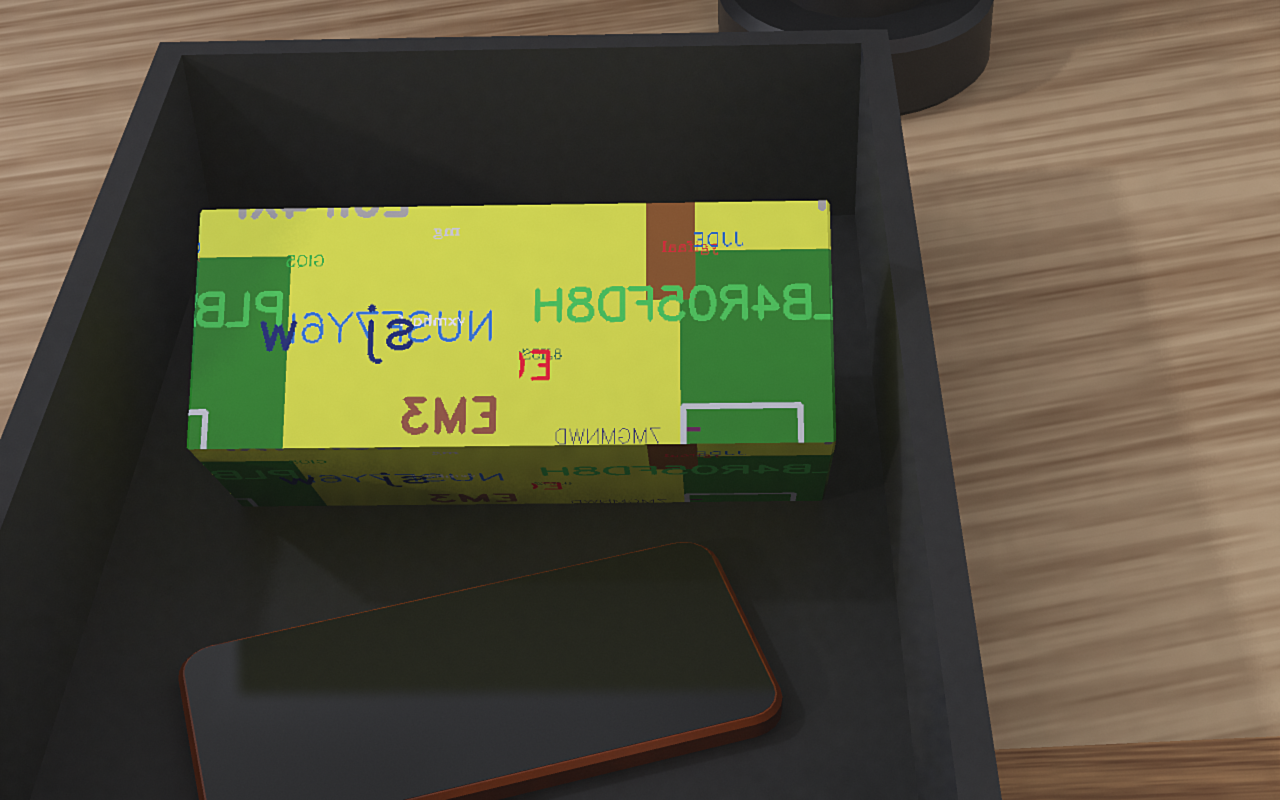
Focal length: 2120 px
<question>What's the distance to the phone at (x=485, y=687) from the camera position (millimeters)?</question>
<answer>594 millimeters</answer>
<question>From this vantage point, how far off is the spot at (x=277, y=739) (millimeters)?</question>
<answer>581 millimeters</answer>
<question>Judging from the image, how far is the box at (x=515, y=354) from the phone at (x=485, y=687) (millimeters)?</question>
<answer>95 millimeters</answer>
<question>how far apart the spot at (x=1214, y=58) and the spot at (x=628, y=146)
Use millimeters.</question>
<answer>269 millimeters</answer>
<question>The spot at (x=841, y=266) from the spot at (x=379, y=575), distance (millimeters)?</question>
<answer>218 millimeters</answer>
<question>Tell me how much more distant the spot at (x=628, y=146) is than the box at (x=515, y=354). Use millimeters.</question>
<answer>167 millimeters</answer>
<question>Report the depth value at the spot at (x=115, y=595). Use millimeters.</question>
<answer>640 millimeters</answer>
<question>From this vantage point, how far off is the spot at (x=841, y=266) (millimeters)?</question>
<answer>764 millimeters</answer>
